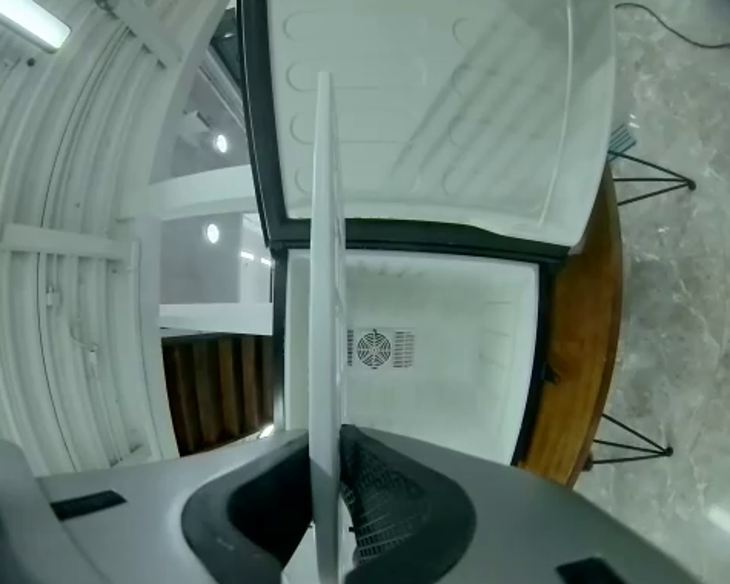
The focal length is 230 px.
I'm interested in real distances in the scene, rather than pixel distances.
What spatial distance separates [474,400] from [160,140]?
2560 mm

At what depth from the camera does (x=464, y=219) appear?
284 millimetres

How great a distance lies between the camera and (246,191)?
4.015 ft

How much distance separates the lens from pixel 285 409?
13.24 inches

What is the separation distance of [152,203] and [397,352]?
1.914m

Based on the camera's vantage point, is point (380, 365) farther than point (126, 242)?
No

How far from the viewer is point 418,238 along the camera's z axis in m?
0.299

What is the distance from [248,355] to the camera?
238.1 cm

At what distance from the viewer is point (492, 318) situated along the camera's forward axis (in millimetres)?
490

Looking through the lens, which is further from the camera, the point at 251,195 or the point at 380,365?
the point at 251,195

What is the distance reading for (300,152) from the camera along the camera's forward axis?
245 millimetres

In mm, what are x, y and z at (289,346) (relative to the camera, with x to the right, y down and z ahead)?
(-118, 86, 345)

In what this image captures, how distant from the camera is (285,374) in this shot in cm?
33.9

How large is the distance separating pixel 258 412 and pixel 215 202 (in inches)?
93.97

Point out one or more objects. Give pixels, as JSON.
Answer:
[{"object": "shelf", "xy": [326, 301]}]

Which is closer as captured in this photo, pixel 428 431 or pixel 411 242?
pixel 411 242

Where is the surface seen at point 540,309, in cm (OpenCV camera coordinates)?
(29.9, 2.5, 35.5)

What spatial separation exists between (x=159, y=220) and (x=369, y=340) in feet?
6.589
